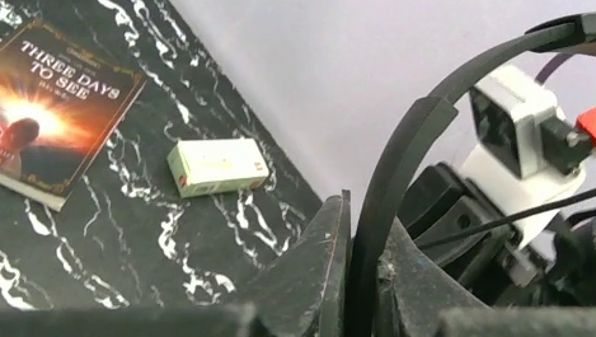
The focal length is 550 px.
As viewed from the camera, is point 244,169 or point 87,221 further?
point 244,169

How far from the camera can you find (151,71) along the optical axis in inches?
29.20

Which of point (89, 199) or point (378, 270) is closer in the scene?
point (378, 270)

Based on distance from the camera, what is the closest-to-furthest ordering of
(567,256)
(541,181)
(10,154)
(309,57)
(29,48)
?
1. (541,181)
2. (567,256)
3. (10,154)
4. (29,48)
5. (309,57)

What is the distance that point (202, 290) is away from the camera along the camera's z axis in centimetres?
61.0

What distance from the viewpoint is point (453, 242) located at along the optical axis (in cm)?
24.1

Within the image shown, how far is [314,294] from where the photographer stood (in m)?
0.087

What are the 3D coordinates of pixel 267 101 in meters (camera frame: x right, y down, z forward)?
(-0.043, -0.101, 0.828)

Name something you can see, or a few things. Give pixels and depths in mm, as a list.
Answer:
- small white box [217,164]: 672 mm
- book [24,106]: 597 mm

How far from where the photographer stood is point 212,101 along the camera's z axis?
2.551ft

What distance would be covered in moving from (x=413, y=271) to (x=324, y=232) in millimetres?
30

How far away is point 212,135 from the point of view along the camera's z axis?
741 millimetres

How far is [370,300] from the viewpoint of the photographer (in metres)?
0.099

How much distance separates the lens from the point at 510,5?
0.590 m

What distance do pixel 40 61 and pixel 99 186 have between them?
0.160 m

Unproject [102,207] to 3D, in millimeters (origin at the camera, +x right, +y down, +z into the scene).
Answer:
(-198, 40, 596)

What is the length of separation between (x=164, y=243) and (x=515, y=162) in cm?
44.9

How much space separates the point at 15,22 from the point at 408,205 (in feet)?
1.870
